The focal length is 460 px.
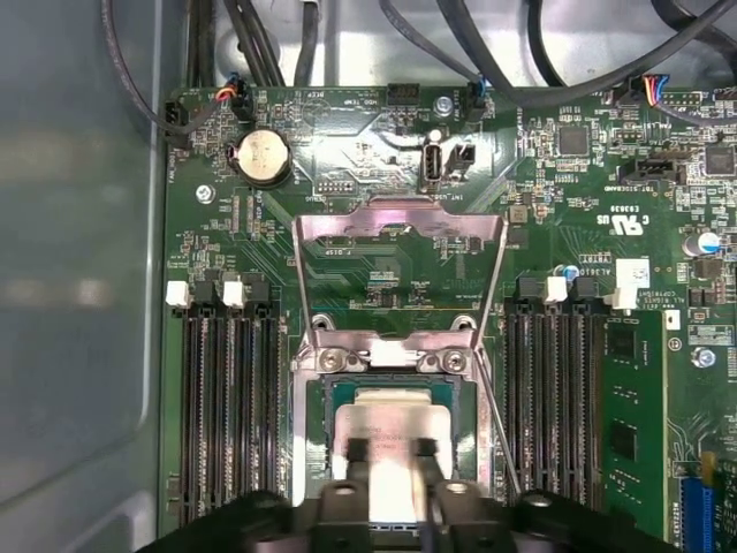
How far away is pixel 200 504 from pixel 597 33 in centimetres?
25.4

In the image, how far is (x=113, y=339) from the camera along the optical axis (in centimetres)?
15.1

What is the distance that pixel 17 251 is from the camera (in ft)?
0.357

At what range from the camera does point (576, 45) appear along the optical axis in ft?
0.643

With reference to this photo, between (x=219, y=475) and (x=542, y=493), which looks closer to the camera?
(x=542, y=493)

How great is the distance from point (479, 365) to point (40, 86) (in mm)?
162

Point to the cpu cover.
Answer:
(397,212)

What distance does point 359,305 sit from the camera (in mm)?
178

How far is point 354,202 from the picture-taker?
0.181 m

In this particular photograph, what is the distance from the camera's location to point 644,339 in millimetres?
149

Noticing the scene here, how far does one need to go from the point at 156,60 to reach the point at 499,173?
141 mm

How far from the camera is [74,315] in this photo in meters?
0.131

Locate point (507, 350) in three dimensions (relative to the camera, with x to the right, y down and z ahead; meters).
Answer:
(0.054, 0.027, 0.175)

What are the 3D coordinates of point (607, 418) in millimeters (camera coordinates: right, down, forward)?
(87, 50, 164)

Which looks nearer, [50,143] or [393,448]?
[50,143]

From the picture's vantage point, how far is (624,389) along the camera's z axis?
0.156 meters

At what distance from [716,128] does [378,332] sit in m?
0.158
